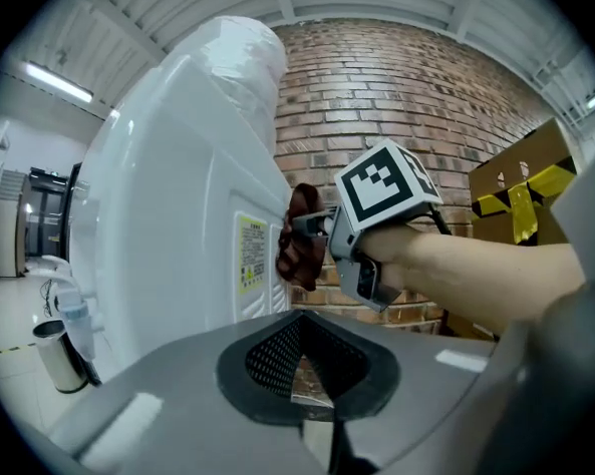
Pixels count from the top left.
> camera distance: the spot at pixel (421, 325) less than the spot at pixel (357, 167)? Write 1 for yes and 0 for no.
0
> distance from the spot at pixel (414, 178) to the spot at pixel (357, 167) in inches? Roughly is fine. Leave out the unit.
2
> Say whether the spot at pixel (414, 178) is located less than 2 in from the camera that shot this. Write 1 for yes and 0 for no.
0
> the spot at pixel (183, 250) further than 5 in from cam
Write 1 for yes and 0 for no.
0
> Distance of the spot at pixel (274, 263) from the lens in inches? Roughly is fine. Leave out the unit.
8
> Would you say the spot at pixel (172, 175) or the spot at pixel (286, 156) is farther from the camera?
spot at pixel (286, 156)
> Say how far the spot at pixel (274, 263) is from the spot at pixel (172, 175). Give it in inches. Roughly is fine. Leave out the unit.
7
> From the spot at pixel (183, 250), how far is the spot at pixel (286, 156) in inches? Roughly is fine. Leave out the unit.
19
